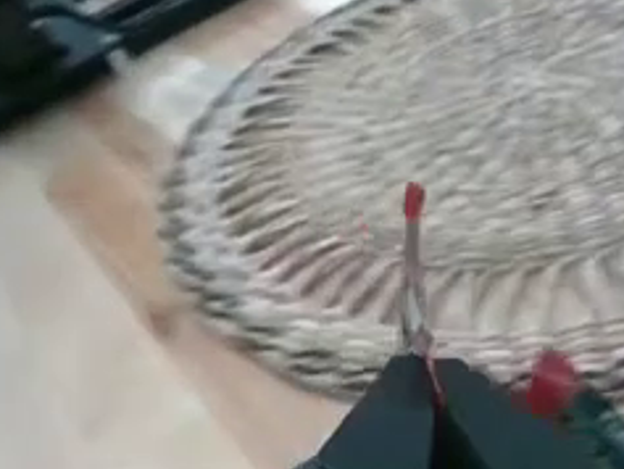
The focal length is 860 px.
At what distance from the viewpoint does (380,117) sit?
41.6 centimetres

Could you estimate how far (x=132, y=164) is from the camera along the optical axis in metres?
0.463

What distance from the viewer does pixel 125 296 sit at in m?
0.372

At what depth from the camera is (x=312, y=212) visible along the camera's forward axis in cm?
37.3

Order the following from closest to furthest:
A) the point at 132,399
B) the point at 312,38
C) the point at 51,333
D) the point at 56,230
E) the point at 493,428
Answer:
the point at 493,428 → the point at 132,399 → the point at 51,333 → the point at 56,230 → the point at 312,38

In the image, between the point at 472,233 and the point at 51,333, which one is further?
the point at 51,333

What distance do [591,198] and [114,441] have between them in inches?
7.71

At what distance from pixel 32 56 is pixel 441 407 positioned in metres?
0.525

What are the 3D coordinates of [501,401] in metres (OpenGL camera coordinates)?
(0.020, -0.018, -0.090)

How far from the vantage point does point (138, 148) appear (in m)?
0.476

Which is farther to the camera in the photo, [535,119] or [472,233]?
[535,119]

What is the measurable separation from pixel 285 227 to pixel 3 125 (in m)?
0.271

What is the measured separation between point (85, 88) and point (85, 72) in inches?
0.44

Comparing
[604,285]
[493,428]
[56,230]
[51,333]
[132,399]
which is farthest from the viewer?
[56,230]

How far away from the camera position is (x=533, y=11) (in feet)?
1.478

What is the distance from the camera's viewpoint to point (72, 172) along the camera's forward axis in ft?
1.575

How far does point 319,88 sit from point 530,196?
0.535 ft

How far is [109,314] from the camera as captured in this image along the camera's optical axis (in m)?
0.365

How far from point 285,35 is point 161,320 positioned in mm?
247

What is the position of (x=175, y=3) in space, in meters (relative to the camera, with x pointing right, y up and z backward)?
(-0.094, 0.158, -0.594)

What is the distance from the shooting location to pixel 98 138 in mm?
504

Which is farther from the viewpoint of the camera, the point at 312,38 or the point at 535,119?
the point at 312,38

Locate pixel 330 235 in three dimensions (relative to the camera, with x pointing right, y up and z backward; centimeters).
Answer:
(0.8, -0.1, -35.5)
